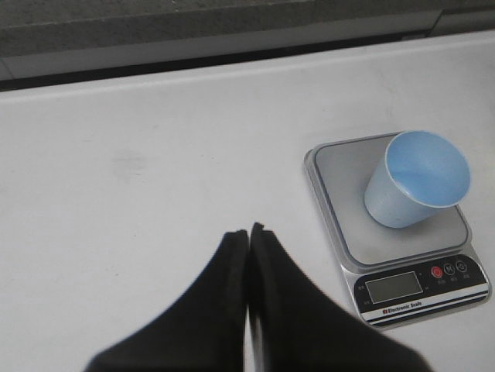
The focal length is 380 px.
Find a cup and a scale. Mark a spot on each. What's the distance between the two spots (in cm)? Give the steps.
Cup: pixel (421, 177), depth ≈ 36.8 cm
Scale: pixel (420, 271), depth ≈ 38.7 cm
Gap in the image plane ≈ 9.5 cm
Depth gap = 38.7 - 36.8 = 1.9 cm
Total distance = √(gap in the image plane² + depth gap²) = √(9.5² + 1.9²) = 9.7 cm
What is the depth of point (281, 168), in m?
0.454
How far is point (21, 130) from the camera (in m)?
0.449
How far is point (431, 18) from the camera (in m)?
0.557
